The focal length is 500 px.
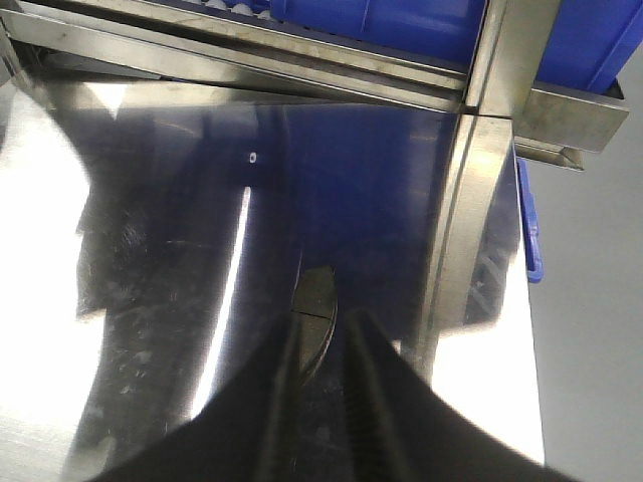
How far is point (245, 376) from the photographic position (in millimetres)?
88

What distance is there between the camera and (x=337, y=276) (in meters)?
0.418

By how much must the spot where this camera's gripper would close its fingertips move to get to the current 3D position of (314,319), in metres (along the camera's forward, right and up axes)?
(0.260, -0.005, -0.043)

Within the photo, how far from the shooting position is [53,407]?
33.6 cm

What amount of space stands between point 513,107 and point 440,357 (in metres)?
0.327

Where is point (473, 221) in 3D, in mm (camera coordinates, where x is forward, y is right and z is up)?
(465, 142, 3)

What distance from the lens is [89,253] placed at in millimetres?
428

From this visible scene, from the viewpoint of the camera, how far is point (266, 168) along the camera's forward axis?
0.514 m

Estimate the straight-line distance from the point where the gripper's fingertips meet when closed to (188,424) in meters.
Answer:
0.053

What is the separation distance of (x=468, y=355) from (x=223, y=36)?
46.6 centimetres

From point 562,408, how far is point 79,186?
1.128 metres

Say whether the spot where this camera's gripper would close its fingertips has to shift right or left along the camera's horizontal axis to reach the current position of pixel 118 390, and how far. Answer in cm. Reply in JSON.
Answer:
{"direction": "left", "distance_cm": 13.9}

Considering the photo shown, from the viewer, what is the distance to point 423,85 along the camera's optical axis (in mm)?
617

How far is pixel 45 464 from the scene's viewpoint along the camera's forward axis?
312 millimetres

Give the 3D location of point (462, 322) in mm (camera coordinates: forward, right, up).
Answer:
(389, 110, -77)

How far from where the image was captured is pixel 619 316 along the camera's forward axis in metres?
1.260

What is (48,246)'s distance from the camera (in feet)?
1.419

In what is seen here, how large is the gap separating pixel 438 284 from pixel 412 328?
0.050 meters

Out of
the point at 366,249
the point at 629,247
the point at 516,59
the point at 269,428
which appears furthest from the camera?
the point at 629,247

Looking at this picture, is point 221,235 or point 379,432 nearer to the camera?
point 379,432

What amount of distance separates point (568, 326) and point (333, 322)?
1062mm

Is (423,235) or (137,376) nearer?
(137,376)

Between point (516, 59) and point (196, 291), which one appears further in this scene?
point (516, 59)

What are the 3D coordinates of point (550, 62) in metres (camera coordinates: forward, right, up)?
(0.615, 0.279, 0.197)

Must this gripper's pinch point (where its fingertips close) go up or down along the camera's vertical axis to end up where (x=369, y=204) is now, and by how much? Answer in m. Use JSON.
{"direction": "up", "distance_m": 0.049}

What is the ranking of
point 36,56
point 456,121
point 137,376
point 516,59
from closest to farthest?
point 137,376 < point 516,59 < point 456,121 < point 36,56

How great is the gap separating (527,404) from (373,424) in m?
0.316
